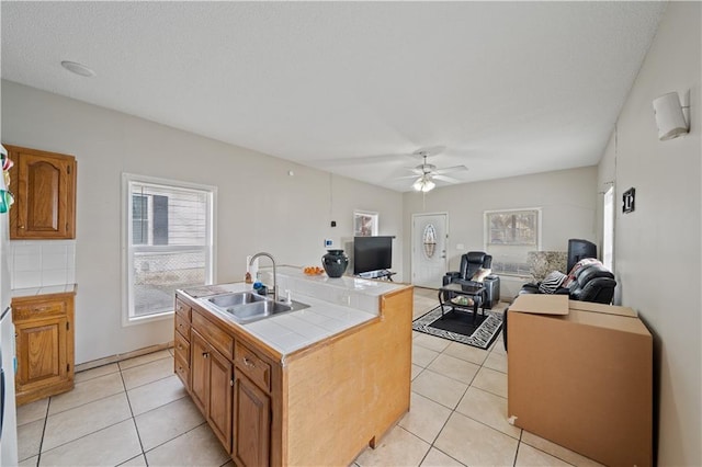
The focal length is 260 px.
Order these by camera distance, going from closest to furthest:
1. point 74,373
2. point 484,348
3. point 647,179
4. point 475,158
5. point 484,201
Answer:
1. point 647,179
2. point 74,373
3. point 484,348
4. point 475,158
5. point 484,201

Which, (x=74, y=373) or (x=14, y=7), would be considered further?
(x=74, y=373)

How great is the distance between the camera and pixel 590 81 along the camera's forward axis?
2086 mm

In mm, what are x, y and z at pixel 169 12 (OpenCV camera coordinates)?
(-1026, -1249, 1476)

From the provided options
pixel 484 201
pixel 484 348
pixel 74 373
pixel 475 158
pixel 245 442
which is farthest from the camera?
pixel 484 201

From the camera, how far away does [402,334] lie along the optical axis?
1.87 metres

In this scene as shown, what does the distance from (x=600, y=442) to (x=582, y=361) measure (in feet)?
1.59

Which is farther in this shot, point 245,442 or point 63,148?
point 63,148

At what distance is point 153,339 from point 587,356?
3.97 m

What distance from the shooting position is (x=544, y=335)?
1789 millimetres

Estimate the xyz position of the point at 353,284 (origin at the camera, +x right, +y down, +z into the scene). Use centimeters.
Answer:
(2, 40, 204)

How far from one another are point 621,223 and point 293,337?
3.21 m

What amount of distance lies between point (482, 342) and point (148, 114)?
4.65 m

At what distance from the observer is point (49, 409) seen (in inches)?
79.1

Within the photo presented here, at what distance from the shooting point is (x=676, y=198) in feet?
4.24

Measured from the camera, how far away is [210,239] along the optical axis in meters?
3.39

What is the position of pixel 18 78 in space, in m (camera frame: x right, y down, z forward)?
(-2.72, -1.27, 2.13)

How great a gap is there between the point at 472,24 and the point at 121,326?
4.00m

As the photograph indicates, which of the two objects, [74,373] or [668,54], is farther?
[74,373]

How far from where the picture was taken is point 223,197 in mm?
3484

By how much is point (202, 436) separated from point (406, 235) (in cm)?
606

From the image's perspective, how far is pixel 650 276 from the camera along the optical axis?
5.37ft

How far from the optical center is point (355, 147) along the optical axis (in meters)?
3.65
